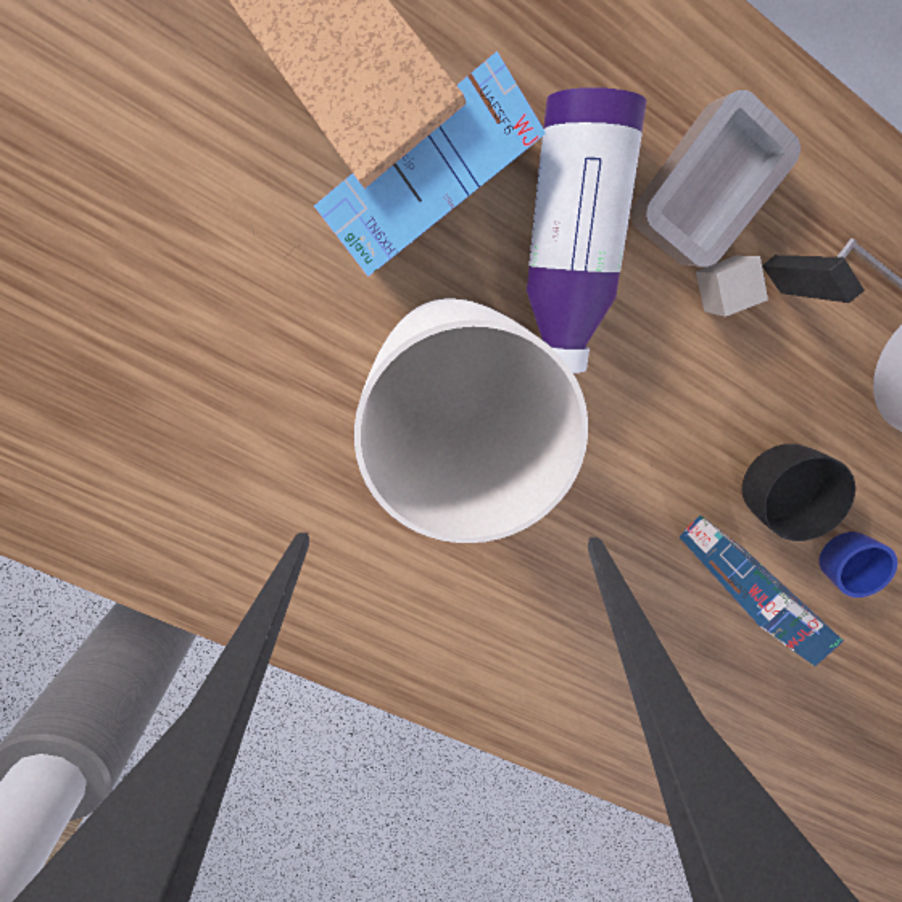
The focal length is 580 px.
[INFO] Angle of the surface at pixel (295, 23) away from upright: 61°
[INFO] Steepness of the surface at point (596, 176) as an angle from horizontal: 3°
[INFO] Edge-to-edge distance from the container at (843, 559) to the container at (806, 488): 3.6cm
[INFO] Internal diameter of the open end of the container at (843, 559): 3.8cm
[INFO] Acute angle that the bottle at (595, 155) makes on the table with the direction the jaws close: 87°
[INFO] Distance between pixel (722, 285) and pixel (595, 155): 11.3cm
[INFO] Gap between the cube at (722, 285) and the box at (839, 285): 1.4cm
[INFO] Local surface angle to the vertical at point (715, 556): 0°
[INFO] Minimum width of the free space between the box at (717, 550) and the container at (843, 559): 5.9cm
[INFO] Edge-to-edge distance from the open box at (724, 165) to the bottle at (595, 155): 1.2cm
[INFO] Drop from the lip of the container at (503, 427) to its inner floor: 14.7cm
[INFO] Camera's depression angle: 70°
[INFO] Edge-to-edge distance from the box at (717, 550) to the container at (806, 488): 2.3cm
